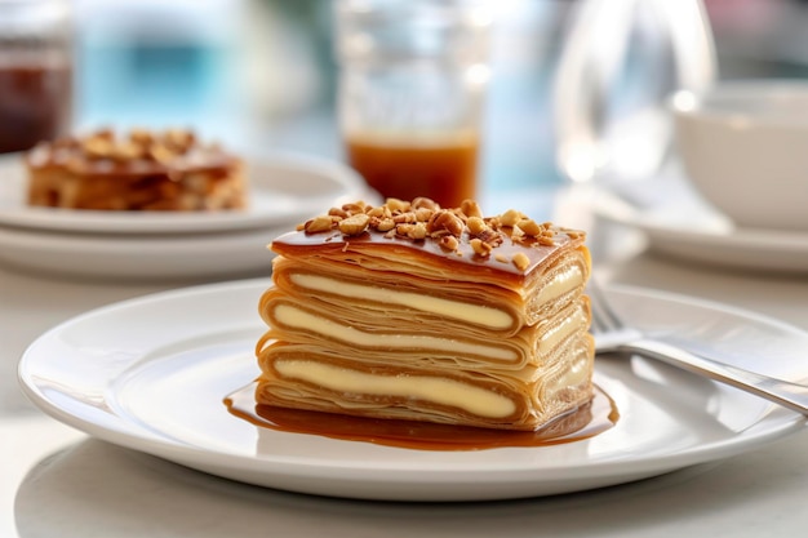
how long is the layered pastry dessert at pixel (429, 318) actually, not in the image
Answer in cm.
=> 9 centimeters
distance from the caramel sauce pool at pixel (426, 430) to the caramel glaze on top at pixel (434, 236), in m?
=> 0.05 meters
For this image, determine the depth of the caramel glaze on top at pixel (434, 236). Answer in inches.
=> 21 inches
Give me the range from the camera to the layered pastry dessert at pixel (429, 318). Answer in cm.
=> 53 centimeters
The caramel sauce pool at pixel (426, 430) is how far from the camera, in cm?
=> 52 centimeters
